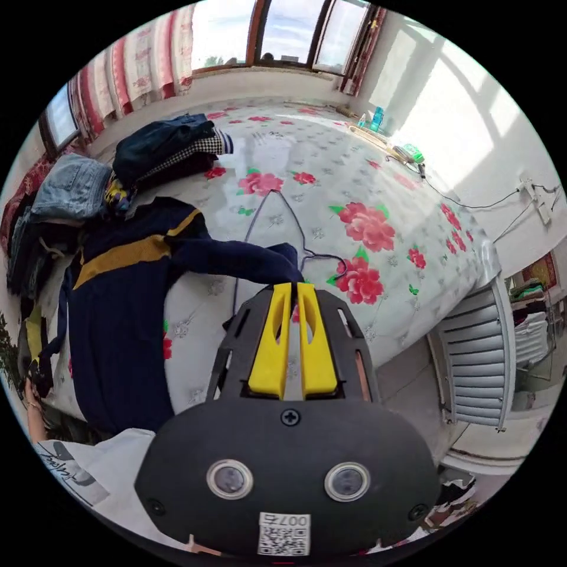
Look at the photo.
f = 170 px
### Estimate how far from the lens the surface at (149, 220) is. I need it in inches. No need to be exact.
16 in.

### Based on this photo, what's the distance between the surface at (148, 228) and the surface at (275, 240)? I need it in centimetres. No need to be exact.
40 cm.

